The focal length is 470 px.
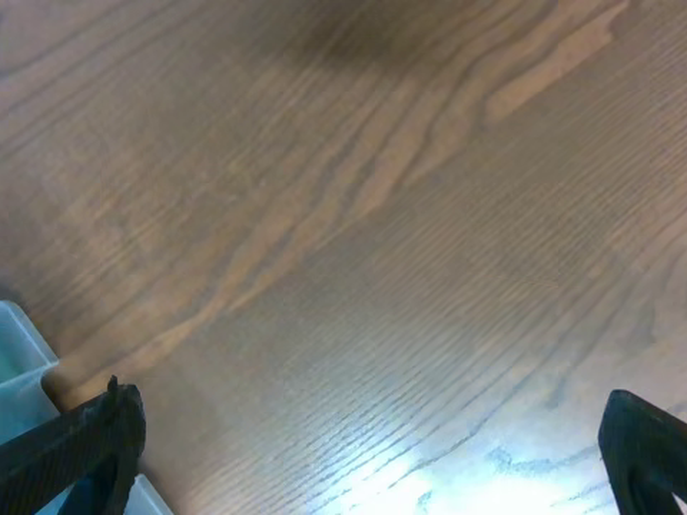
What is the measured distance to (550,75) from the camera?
30.1cm

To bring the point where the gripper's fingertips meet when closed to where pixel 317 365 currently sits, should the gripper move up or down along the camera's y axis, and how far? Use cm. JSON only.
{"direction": "down", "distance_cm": 4.1}

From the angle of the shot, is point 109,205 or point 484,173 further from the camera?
point 109,205

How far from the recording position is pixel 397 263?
317mm

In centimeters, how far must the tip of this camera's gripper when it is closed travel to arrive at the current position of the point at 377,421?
23.9

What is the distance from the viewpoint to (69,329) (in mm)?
353

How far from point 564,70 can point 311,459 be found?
1.040ft

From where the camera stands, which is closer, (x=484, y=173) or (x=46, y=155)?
(x=484, y=173)

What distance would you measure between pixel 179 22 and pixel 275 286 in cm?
20.3

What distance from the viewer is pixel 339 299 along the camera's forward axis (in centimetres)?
32.3

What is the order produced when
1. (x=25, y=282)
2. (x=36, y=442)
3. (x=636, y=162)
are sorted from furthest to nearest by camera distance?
(x=25, y=282), (x=636, y=162), (x=36, y=442)

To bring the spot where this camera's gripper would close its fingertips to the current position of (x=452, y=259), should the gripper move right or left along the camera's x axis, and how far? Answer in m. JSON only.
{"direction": "right", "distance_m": 0.069}

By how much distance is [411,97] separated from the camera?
31.5 centimetres

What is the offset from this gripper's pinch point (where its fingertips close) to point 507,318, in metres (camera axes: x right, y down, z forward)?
(0.105, 0.006, 0.211)

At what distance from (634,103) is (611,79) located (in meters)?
0.02

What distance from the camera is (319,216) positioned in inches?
12.78

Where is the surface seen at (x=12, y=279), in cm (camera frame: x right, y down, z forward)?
(-24.7, 1.7, 36.0)

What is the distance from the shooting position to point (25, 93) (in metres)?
0.36

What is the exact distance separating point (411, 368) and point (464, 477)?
0.08 meters

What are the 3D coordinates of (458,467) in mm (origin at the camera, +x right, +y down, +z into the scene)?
(79, 143, 311)

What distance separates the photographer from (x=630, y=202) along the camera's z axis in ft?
0.96

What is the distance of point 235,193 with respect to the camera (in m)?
0.33

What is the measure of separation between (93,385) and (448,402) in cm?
25.8

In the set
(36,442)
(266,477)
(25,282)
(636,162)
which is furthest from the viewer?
(25,282)

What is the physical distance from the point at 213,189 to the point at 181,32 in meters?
0.12

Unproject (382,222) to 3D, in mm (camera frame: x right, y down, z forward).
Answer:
(28, -24, 318)
